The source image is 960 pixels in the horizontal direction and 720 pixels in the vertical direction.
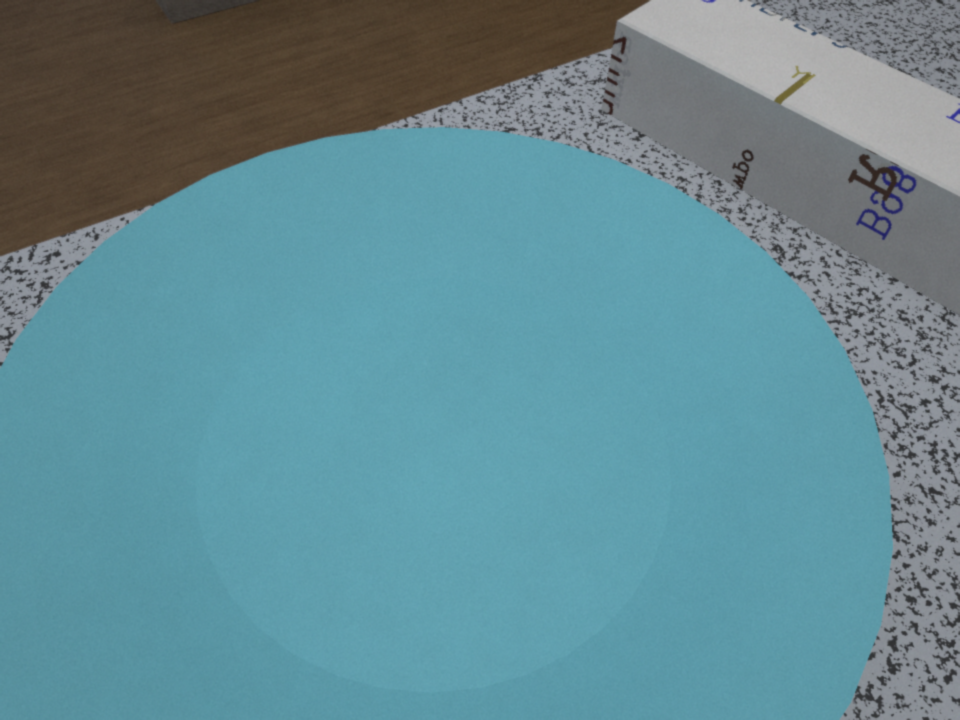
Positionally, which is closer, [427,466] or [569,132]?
[427,466]

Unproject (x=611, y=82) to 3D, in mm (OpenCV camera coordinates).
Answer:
(45, -95, 285)

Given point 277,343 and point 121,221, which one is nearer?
point 277,343

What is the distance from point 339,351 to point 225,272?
0.127ft

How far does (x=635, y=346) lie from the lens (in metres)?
0.224

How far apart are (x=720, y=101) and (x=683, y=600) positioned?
0.515 feet

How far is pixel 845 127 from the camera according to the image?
237 mm

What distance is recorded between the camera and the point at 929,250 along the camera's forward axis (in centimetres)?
23.7

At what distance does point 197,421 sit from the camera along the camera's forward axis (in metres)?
0.206

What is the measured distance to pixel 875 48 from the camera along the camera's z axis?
1.073 feet

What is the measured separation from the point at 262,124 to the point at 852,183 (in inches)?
51.52

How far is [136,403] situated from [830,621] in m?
0.163

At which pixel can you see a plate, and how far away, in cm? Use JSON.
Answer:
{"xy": [435, 454], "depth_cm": 20.4}

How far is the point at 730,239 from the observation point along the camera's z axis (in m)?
0.226

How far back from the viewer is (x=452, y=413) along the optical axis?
0.211 meters

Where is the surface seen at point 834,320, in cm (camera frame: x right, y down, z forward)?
(10.2, -1.1, 24.0)

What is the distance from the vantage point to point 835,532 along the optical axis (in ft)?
0.582

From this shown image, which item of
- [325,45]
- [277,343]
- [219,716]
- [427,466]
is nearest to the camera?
[219,716]
